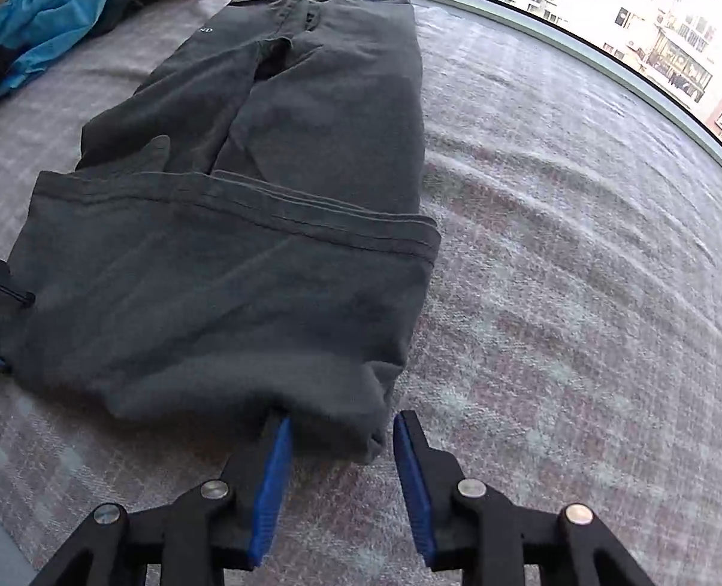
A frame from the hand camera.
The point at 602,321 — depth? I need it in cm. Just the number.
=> 18.0
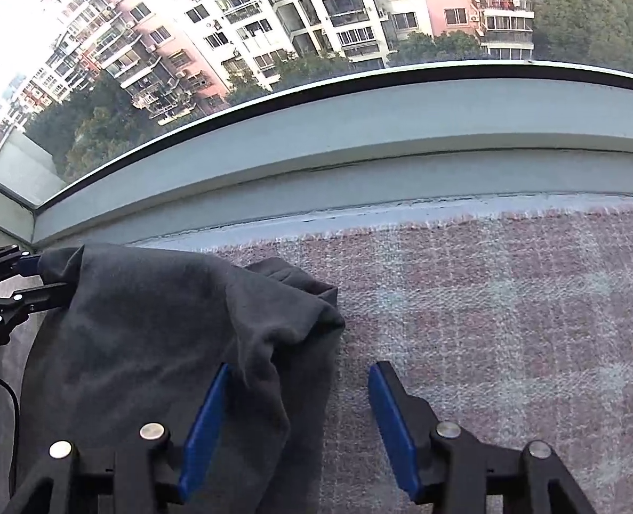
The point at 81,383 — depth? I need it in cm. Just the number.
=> 16.2
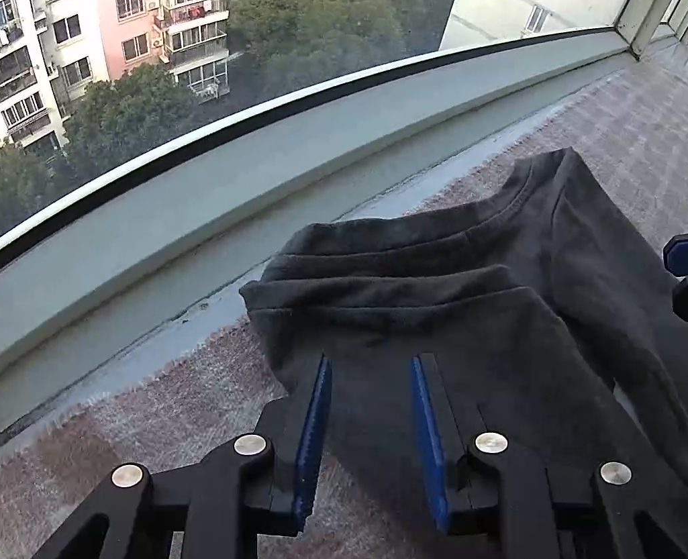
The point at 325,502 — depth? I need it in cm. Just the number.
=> 13.1
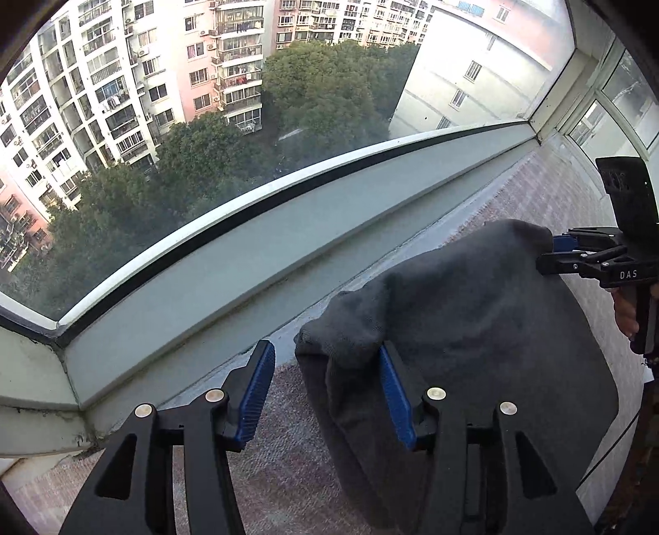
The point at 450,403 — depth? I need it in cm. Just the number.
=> 6.6
